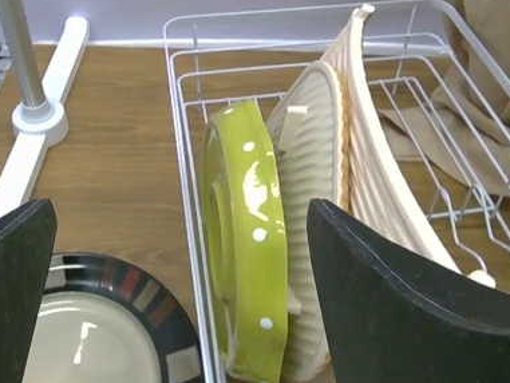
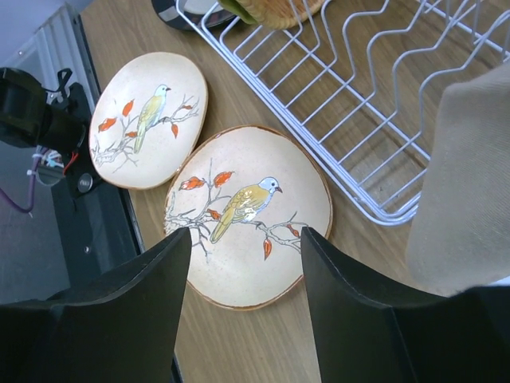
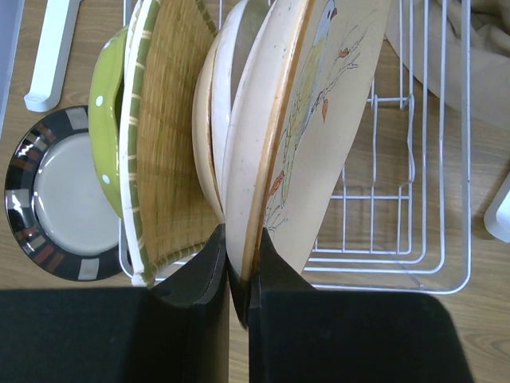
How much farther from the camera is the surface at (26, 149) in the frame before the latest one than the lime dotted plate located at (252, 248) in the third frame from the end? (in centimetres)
27.7 cm
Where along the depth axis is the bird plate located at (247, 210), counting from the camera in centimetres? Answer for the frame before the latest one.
35.5 cm
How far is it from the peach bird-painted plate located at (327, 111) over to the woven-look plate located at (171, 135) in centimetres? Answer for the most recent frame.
11.3 cm
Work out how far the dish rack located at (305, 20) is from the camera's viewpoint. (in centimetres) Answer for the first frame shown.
68.4 cm
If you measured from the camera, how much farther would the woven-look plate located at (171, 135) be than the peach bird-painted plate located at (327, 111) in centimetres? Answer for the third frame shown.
3.2 cm
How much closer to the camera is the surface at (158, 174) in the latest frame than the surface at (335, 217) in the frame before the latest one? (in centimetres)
11.5 cm
